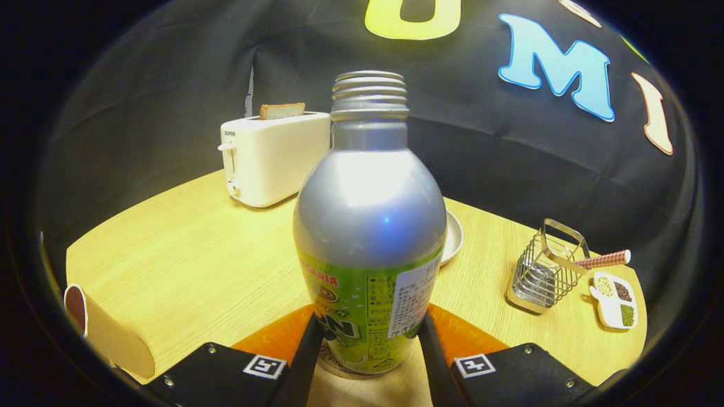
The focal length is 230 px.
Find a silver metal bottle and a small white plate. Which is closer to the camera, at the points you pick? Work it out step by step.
Silver metal bottle: at (370, 210), depth ≈ 6.9 cm
Small white plate: at (453, 227), depth ≈ 32.9 cm
Depths: 6.9 < 32.9
Closer to the camera: silver metal bottle
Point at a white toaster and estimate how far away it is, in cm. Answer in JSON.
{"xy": [273, 149], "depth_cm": 35.2}
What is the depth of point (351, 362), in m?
0.118
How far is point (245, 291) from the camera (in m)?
0.212
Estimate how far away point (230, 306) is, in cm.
18.9
